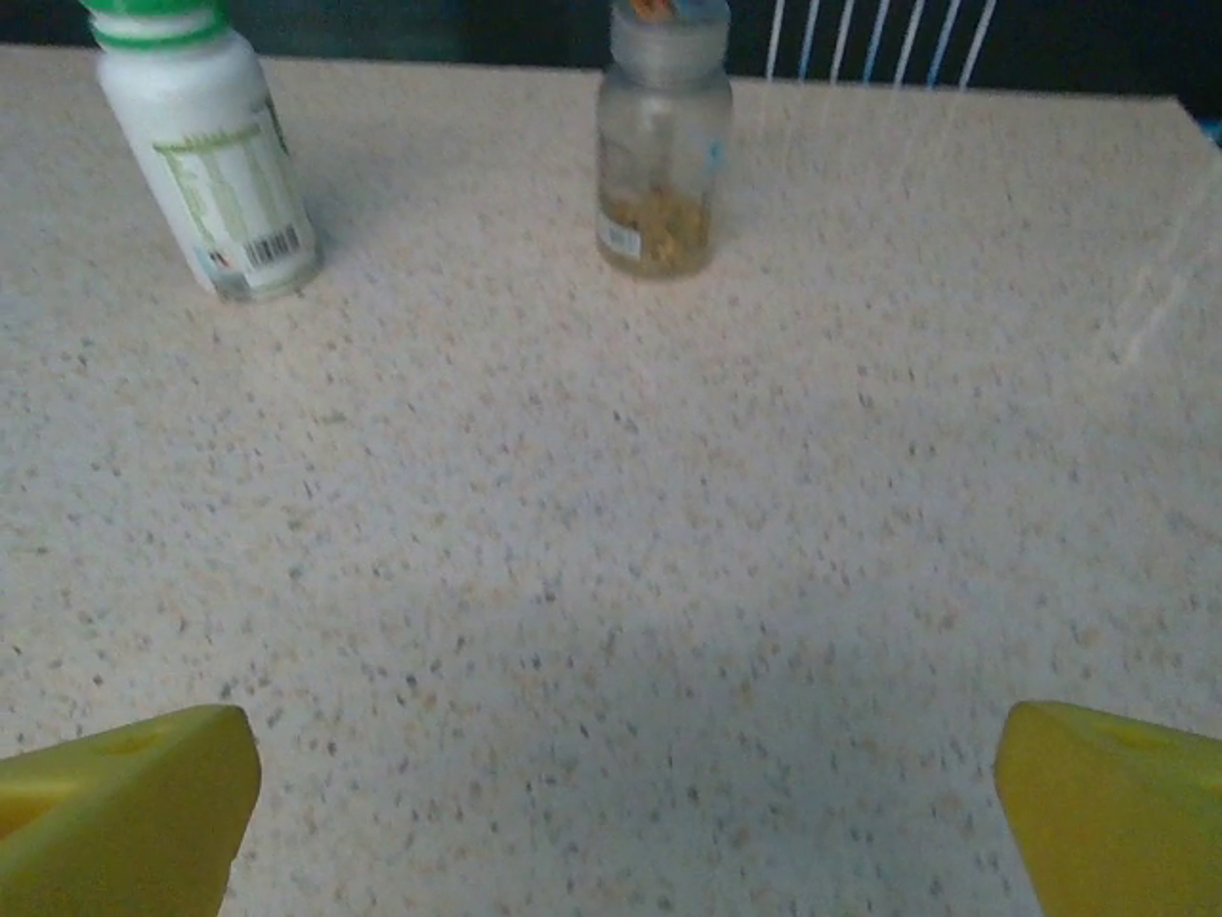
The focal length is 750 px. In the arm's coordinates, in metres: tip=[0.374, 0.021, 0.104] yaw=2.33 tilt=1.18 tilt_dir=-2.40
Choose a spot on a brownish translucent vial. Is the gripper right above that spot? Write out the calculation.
Brownish translucent vial: pixel (665, 144)
Spot straight below the gripper: (612, 906)
Offset right in the picture ≈ 0.017 m
Offset up in the picture ≈ 0.226 m
Picture right, in the arm's axes = (cos(yaw), sin(yaw)) = (cos(2.33), sin(2.33)) = (-0.688, 0.725)
Picture up, in the arm's axes = (-sin(yaw), cos(yaw)) = (-0.725, -0.688)
Move = offset right * picture right + offset up * picture up = 0.017 * (-0.688, 0.725) + 0.226 * (-0.725, -0.688) = (-0.176, -0.143) m
Goal = tip + move = (0.374, 0.021) + (-0.176, -0.143) = (0.198, -0.122) m
Length of the move = sqrt((-0.176)^2 + (-0.143)^2) = 0.227 m
Lined up (within 0.02 m)? 0.227 >= 0.02, so no
